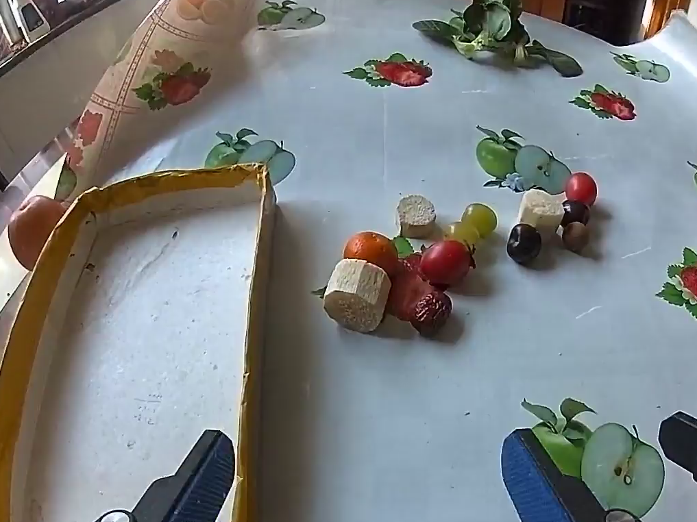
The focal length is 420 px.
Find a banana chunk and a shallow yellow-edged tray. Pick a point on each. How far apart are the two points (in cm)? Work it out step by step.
Banana chunk: pixel (355, 298), depth ~ 24.8 cm
Shallow yellow-edged tray: pixel (134, 344), depth ~ 26.9 cm
Gap across the image ~ 16.2 cm
Depth gap = 26.9 - 24.8 = 2.1 cm
Distance = sqrt(gap across the image**2 + depth gap**2) = sqrt(16.2**2 + 2.1**2) = 16.3 cm
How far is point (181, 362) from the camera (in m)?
0.260
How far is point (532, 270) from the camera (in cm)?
28.8
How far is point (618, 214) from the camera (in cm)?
31.3
